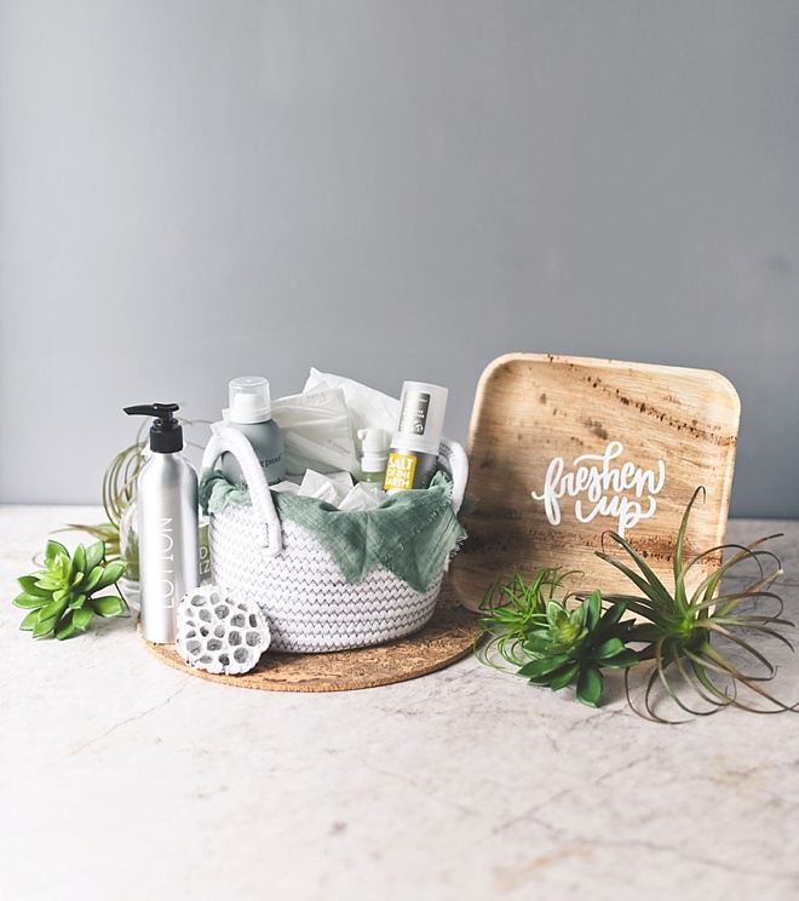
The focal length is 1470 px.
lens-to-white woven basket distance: 1.20 m
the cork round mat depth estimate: 1.23 m
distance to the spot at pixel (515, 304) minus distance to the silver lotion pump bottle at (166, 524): 0.32 m
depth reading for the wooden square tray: 1.35 m
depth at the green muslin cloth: 1.20 m
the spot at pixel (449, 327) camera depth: 1.56 m
